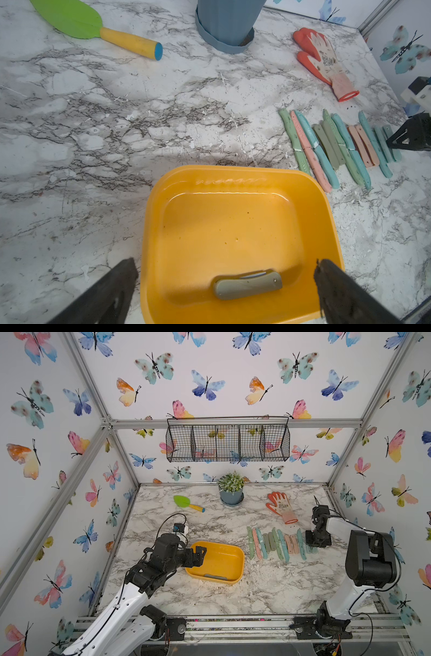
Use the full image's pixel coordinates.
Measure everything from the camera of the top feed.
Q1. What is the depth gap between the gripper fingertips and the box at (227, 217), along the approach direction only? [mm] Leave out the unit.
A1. 148

